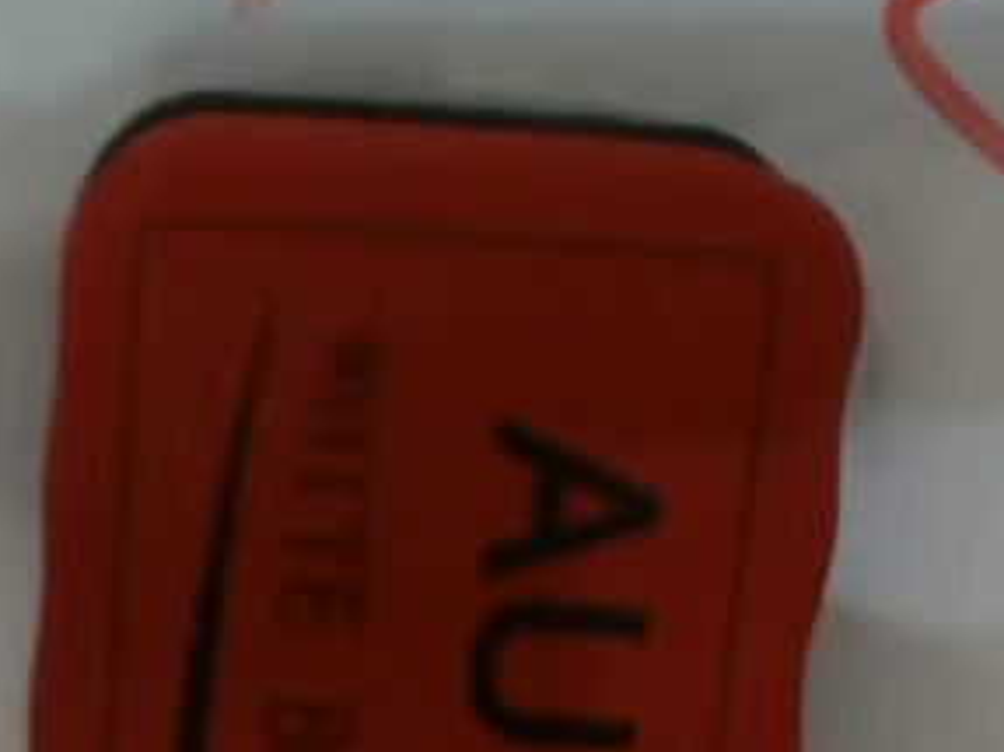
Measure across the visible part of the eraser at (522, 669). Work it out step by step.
Physical span ~ 5.8 cm
Endpoints: (40, 636), (804, 689)
Span in the image = sqrt((804 - 40)**2 + (689 - 636)**2) = 766 px
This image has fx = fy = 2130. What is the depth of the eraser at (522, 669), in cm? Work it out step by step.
Distance from the camera = focal length * physical span / span in the image = 2130 * 5.8 / 766 = 16.1 cm
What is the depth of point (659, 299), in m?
0.16
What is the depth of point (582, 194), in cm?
15.6
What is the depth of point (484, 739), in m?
0.16
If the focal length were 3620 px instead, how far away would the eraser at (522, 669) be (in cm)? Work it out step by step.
Distance from the camera = focal length * physical span / span in the image = 3620 * 5.8 / 766 = 27.4 cm
